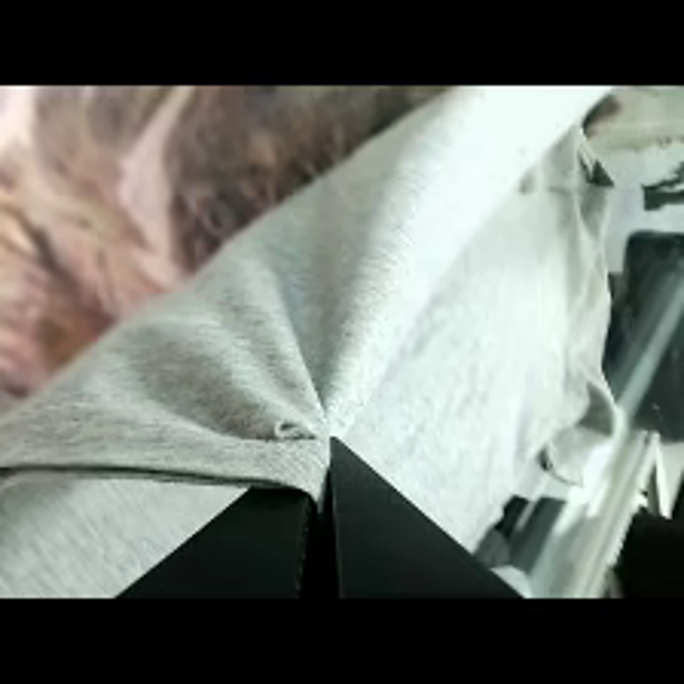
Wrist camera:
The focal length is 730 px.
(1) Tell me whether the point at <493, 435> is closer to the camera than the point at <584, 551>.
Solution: Yes.
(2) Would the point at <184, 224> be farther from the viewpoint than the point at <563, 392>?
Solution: No.
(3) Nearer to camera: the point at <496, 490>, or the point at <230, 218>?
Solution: The point at <230, 218>.
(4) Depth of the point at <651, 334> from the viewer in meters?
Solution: Approx. 0.934 meters.
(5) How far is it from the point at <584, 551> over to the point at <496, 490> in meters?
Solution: Approx. 0.241 meters.
